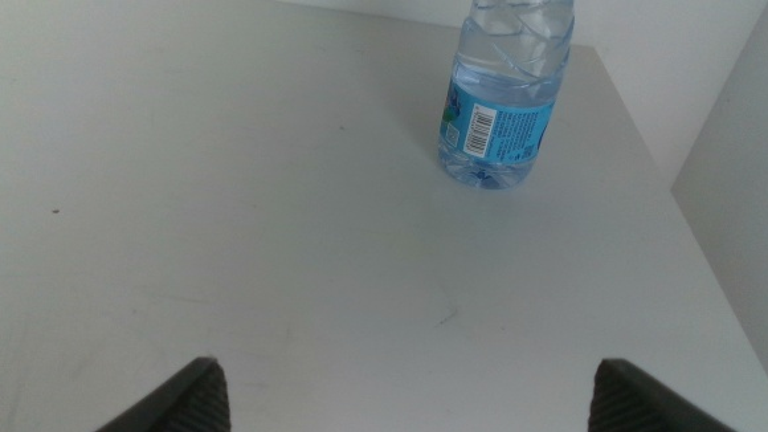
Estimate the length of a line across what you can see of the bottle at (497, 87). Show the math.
Real size ≈ 6.3 cm
Endpoints: (451, 76), (554, 101)
Size in the image = √((554 − 451)² + (101 − 76)²) = 106 px
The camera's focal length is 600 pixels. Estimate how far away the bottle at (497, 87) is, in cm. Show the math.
Depth = focal length × real size ÷ size in the image = 600 × 6.3 ÷ 106 = 35.7 cm
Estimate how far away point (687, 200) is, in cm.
64.3
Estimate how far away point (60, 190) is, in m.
0.34
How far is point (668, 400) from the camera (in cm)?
9.6
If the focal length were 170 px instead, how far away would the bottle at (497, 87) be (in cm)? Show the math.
Depth = focal length × real size ÷ size in the image = 170 × 6.3 ÷ 106 = 10.1 cm
